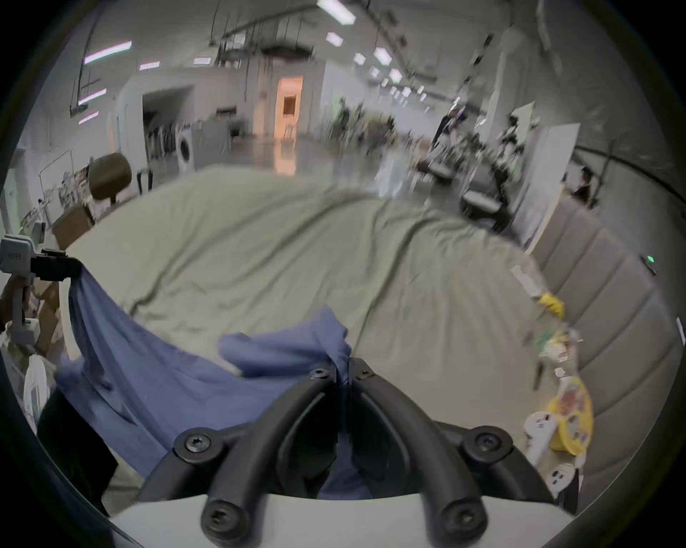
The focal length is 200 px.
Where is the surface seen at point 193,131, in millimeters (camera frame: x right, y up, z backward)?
(-1780, 1703, -1562)

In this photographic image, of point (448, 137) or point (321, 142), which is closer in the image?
point (448, 137)

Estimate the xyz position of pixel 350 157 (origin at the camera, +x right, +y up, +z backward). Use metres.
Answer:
(0.166, 2.661, -4.152)

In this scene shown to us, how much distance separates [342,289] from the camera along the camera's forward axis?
0.403 m

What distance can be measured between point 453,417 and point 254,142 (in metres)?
7.175

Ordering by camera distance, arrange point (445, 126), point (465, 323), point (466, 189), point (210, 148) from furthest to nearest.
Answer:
point (466, 189) > point (445, 126) > point (210, 148) > point (465, 323)

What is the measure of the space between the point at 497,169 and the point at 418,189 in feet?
4.298

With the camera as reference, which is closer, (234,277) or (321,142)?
(234,277)

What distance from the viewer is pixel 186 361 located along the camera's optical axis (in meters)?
0.216

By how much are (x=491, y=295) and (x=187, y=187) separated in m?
1.320

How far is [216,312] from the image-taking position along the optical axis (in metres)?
0.317

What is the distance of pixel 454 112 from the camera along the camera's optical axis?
8.569 feet

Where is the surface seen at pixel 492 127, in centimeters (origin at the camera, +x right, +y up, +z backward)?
(365.0, 357.3, -316.5)

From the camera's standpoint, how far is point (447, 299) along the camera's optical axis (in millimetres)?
422

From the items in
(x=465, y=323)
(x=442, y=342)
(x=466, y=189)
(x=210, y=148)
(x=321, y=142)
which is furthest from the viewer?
(x=321, y=142)

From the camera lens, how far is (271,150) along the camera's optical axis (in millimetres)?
4124

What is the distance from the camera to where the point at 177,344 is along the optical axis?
25.3cm

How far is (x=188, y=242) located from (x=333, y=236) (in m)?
0.408

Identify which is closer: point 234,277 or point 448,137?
point 234,277

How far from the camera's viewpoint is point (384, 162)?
4343 mm

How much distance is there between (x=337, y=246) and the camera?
50.7 centimetres

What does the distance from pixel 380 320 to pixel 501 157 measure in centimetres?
260.8

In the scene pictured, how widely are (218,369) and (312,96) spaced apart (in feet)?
25.255
